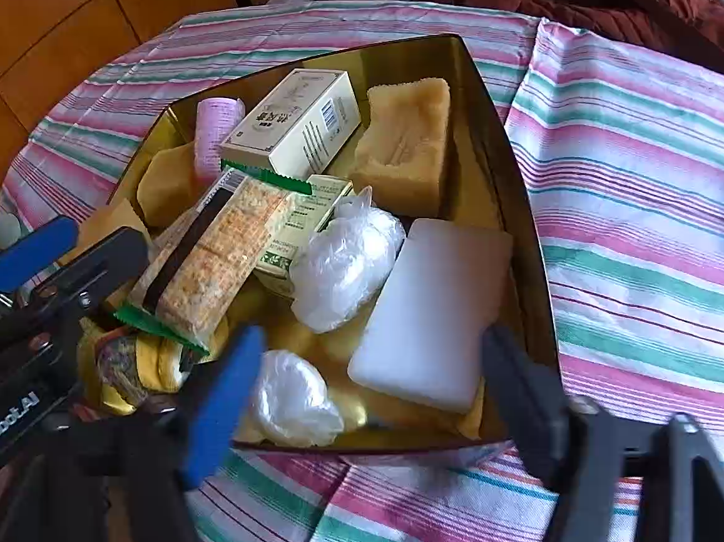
Give me the width of the white plastic bag at (344, 257), please. (Unit: cm) Roughly is fine. Don't use digits.

four centimetres

What is the depth value of the gold tray at (510, 162)? (Unit: cm) Roughly is fine. Don't use digits.

eighteen centimetres

how big is the white plastic bag at (344, 257) lengthwise
(Unit: cm) Roughly is fine. Don't use digits.

seven centimetres

Can you tell me whether the cracker packet at (218, 252) or the white box at (294, 127) is closer to the camera?

the cracker packet

ok so the white block at (432, 311) and the dark red cloth at (629, 5), which one is further away from the camera in this shot

the dark red cloth

